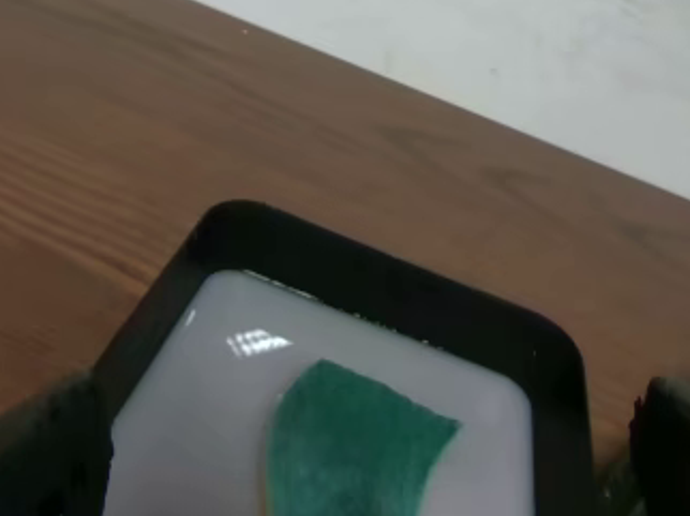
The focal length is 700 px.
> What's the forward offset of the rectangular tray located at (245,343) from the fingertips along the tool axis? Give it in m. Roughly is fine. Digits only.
0.17
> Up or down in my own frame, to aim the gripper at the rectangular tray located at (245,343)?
down
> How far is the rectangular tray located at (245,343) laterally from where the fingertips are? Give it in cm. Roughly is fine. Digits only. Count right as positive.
-6
